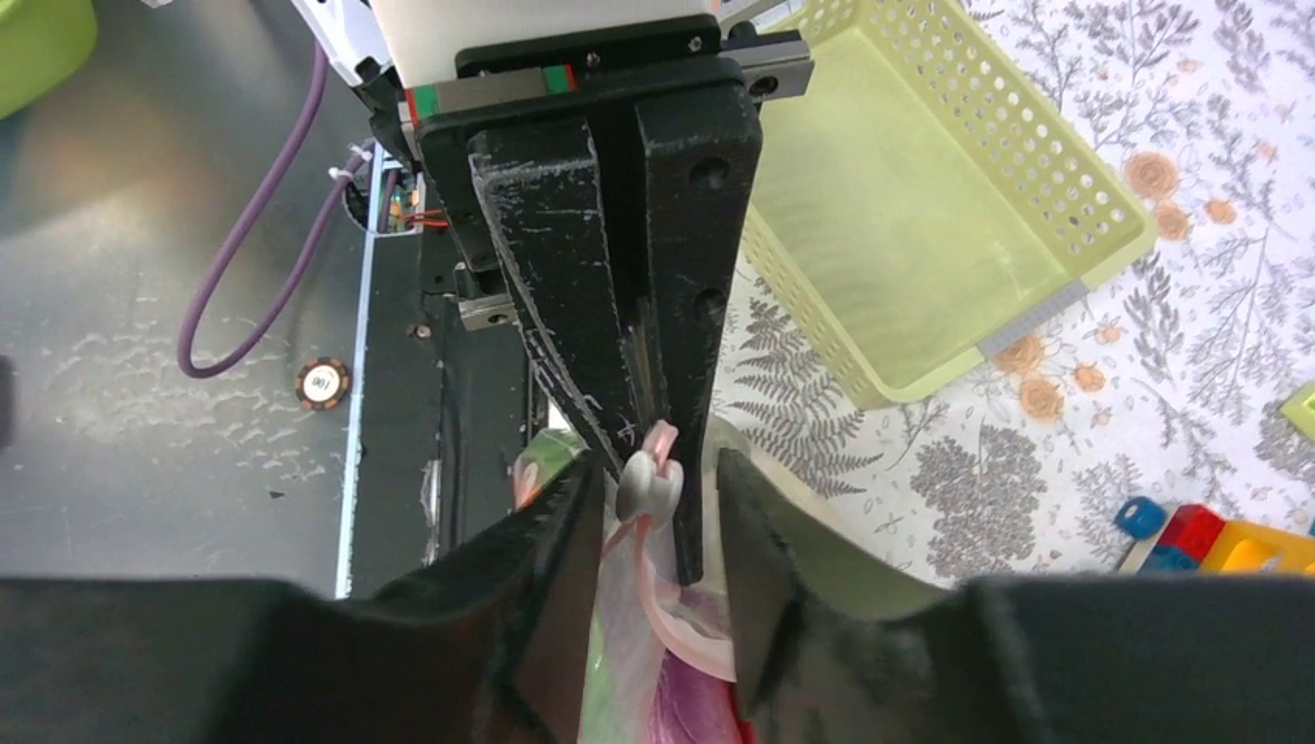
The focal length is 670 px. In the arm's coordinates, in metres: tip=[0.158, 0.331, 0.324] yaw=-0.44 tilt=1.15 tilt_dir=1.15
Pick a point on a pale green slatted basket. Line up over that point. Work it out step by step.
Pale green slatted basket: at (946, 217)
Going straight down, the gripper lands at: (660, 462)
Gap right in the image ≈ 0.198 m
Gap up in the image ≈ 0.234 m
Image right, in the arm's axes = (cos(yaw), sin(yaw)) = (cos(-0.44), sin(-0.44)) = (0.905, -0.426)
Image up, in the arm's axes = (-sin(yaw), cos(yaw)) = (0.426, 0.905)
Move = gap right × image right + gap up × image up = 0.198 × (0.905, -0.426) + 0.234 × (0.426, 0.905) = (0.279, 0.127) m
Target = tip + move = (0.158, 0.331) + (0.279, 0.127) = (0.437, 0.458) m
Distance to move = √(0.279² + 0.127²) = 0.307 m
Already lined up (within 0.02 m)? 0.307 ≥ 0.02, so no
